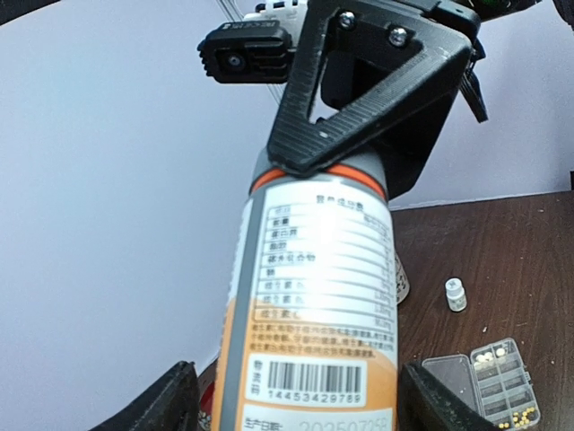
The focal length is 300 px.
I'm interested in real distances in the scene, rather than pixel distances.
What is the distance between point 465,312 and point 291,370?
1.485ft

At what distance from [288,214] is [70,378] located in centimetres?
66.5

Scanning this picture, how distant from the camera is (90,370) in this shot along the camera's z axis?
477mm

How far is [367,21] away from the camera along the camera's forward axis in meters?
0.095

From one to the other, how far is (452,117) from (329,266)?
0.702 meters

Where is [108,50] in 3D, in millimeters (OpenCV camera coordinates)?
(-446, -417, 547)

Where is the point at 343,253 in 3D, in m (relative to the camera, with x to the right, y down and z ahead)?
(0.012, 0.007, 0.077)

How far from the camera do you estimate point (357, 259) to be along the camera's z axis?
7.8cm

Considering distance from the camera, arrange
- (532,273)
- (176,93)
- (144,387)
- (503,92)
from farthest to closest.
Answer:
1. (176,93)
2. (144,387)
3. (503,92)
4. (532,273)

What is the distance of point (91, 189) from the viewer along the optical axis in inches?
20.79

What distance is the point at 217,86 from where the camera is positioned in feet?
2.439

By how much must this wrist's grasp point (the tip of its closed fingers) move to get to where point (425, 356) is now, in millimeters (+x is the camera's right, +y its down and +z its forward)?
(190, 139, 295)

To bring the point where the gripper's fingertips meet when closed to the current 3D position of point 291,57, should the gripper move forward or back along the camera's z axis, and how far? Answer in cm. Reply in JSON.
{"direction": "forward", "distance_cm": 6.0}

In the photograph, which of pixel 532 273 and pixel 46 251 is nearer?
pixel 532 273

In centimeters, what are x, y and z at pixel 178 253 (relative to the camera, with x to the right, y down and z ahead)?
(-26.3, 6.4, 64.3)

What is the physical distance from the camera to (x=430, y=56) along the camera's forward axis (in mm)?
86

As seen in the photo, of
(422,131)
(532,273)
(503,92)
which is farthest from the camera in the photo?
(503,92)

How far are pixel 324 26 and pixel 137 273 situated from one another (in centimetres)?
61.8

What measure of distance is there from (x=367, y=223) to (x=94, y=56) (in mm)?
768

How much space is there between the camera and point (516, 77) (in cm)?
46.5

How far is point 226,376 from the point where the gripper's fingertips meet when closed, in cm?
3.3

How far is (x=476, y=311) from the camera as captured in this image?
400 millimetres

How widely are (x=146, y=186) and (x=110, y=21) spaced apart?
44.9 cm

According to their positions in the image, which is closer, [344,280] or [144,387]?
[344,280]

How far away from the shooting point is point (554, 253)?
38.2 centimetres

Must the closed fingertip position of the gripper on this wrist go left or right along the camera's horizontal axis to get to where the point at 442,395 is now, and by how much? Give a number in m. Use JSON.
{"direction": "right", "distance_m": 0.040}

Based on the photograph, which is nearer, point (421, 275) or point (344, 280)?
point (344, 280)
